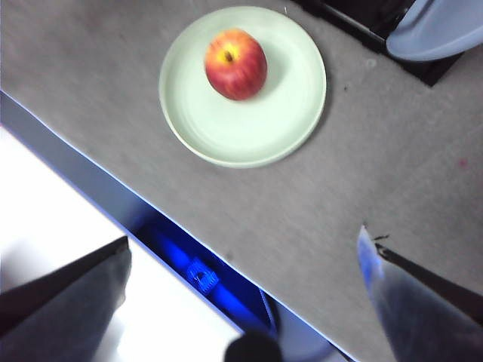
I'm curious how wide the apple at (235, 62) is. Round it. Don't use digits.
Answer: seven centimetres
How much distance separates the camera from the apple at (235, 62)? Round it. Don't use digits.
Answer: thirty-seven centimetres
